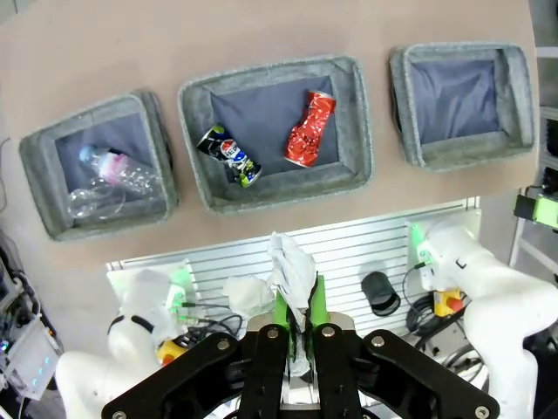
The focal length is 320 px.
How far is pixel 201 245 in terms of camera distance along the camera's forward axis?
24.29 inches

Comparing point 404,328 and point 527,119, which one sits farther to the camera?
point 404,328

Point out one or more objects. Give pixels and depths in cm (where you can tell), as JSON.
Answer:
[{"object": "crushed red can", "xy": [309, 127], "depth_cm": 49.7}, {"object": "dark can", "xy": [228, 154], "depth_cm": 50.5}, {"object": "clear plastic cup", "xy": [96, 196]}, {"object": "white paper wad", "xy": [289, 265], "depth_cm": 13.1}, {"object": "pink label", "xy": [108, 163], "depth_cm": 49.2}]

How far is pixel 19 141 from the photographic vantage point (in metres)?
0.422

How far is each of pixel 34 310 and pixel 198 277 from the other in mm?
1961

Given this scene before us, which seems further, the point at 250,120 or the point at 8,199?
the point at 8,199

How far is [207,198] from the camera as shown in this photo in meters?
0.506

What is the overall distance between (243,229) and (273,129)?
199mm

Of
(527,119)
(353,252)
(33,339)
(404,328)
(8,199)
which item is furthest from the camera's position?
(33,339)

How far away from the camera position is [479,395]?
70 millimetres

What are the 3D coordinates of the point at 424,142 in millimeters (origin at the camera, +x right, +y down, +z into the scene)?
(273, -137, 554)

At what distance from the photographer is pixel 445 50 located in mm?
443

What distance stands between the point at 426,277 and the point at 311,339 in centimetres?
81.9

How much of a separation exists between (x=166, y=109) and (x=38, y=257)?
5.913 ft

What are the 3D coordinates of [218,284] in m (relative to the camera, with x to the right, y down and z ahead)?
(-0.170, 0.186, 0.820)

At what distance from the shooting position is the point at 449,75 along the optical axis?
0.507 m

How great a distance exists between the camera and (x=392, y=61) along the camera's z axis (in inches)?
18.87

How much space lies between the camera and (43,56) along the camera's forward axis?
442 mm
